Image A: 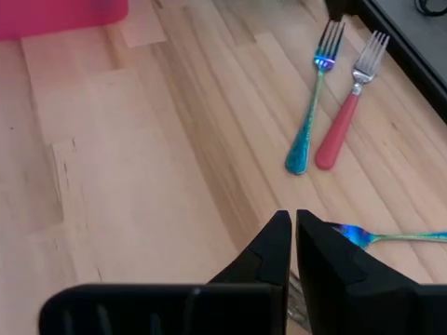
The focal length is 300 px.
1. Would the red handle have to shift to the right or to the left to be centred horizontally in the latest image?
left
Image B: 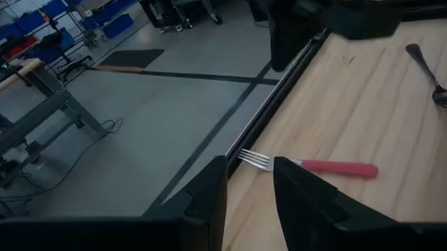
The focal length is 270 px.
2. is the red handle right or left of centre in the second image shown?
right
